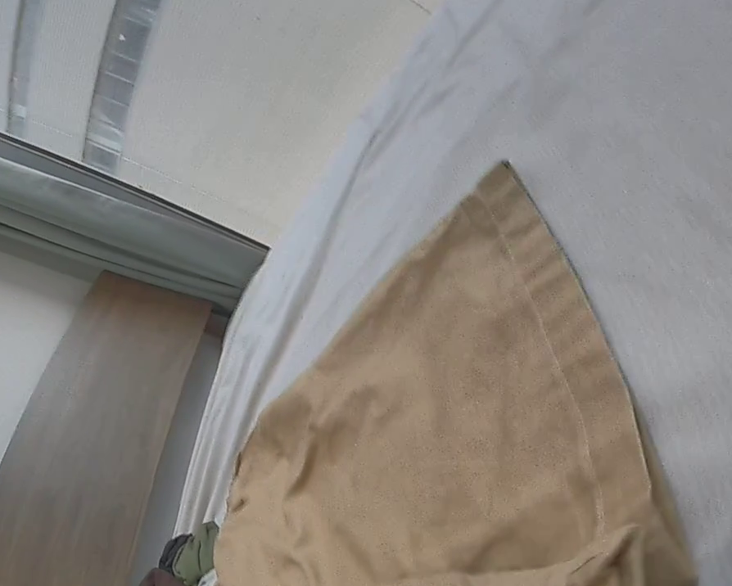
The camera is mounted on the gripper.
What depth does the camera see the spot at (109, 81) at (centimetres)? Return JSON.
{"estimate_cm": 108.4}

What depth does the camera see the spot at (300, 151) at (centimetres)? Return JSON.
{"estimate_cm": 123.2}

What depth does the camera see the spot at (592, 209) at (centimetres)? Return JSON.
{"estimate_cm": 17.1}

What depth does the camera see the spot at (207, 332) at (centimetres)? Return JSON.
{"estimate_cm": 139.5}

